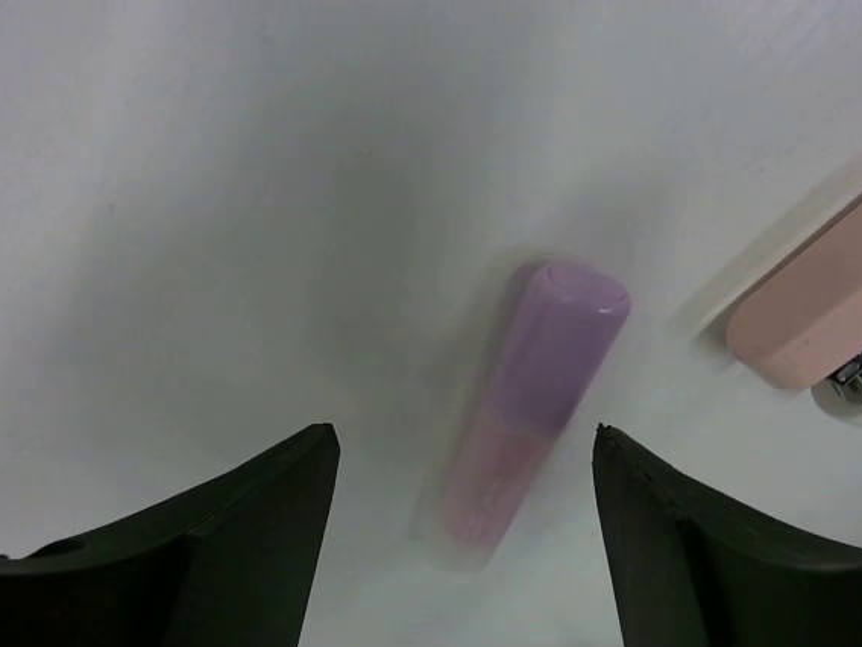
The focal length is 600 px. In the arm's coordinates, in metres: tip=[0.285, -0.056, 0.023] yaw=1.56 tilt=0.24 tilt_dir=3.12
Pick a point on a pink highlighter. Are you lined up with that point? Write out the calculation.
Pink highlighter: at (530, 412)
Where the gripper would land: (461, 392)
Gap right in the image ≈ 0.018 m
Gap up in the image ≈ 0.006 m (as if seen from straight overhead; perspective puts the point's pixel below the landing spot)
Image right, in the arm's axes = (cos(yaw), sin(yaw)) = (cos(1.56), sin(1.56)) = (0.011, 1.000)
Image up, in the arm's axes = (-sin(yaw), cos(yaw)) = (-1.000, 0.011)
Move = gap right * image right + gap up * image up = 0.018 * (0.011, 1.000) + 0.006 * (-1.000, 0.011) = (-0.006, 0.018) m
Goal = tip + move = (0.285, -0.056) + (-0.006, 0.018) = (0.279, -0.038) m
Length of the move = sqrt((-0.006)^2 + 0.018^2) = 0.019 m
Lined up (within 0.02 m)? 0.019 < 0.02, so yes
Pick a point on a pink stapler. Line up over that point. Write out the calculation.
Pink stapler: at (855, 295)
Where the gripper would land: (461, 392)
Gap right in the image ≈ 0.086 m
Gap up in the image ≈ 0.041 m
Image right, in the arm's axes = (cos(yaw), sin(yaw)) = (cos(1.56), sin(1.56)) = (0.011, 1.000)
Image up, in the arm's axes = (-sin(yaw), cos(yaw)) = (-1.000, 0.011)
Move = gap right * image right + gap up * image up = 0.086 * (0.011, 1.000) + 0.041 * (-1.000, 0.011) = (-0.040, 0.086) m
Goal = tip + move = (0.285, -0.056) + (-0.040, 0.086) = (0.245, 0.030) m
Length of the move = sqrt((-0.040)^2 + 0.086^2) = 0.095 m
Lined up to begin with (within 0.02 m)? 0.095 >= 0.02, so no
